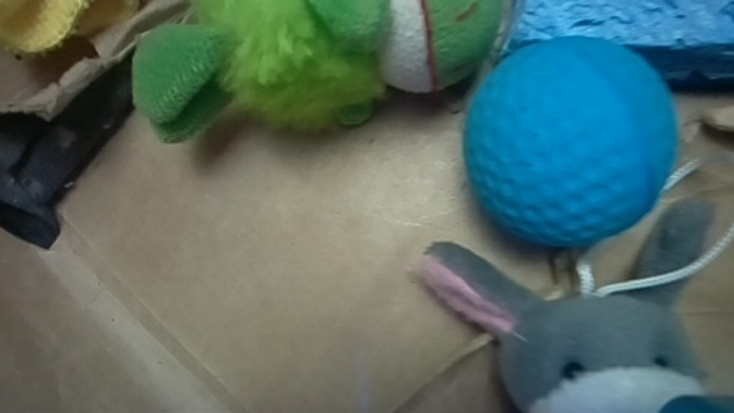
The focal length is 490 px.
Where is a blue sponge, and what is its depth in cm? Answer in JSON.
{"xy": [715, 6], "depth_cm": 9.4}
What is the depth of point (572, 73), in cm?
7.9
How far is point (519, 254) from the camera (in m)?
0.119
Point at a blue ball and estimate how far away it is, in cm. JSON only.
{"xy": [573, 123], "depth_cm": 7.8}
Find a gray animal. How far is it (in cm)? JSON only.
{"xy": [593, 366], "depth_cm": 8.8}
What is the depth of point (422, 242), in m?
0.120
